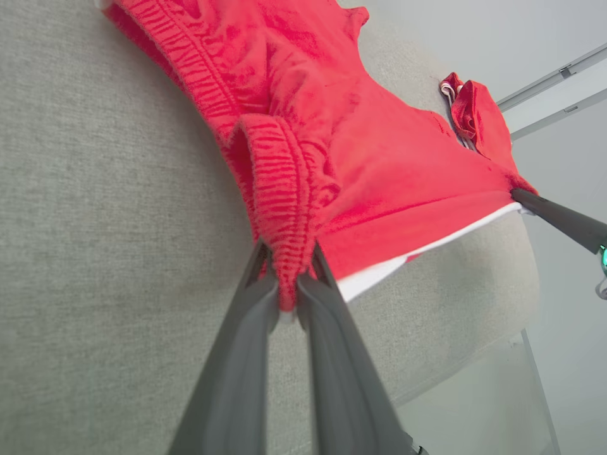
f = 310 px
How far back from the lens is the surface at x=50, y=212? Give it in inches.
Its depth is about 5.0 in.
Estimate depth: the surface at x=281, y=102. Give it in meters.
About 0.172 m.
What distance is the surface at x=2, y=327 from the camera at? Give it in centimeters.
Depth: 11.1 cm.
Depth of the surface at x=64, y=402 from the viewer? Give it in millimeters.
Roughly 119 mm.
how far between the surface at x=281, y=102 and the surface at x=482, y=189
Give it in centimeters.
~19.8 cm
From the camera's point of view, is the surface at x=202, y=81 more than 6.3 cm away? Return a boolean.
true
